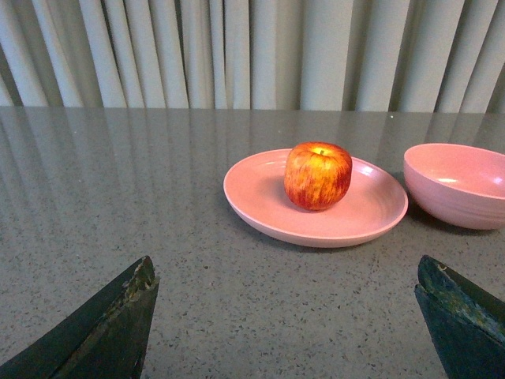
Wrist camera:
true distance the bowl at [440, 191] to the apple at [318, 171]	0.116 m
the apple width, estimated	0.065 m
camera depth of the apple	0.298 m
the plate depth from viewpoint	0.344 m
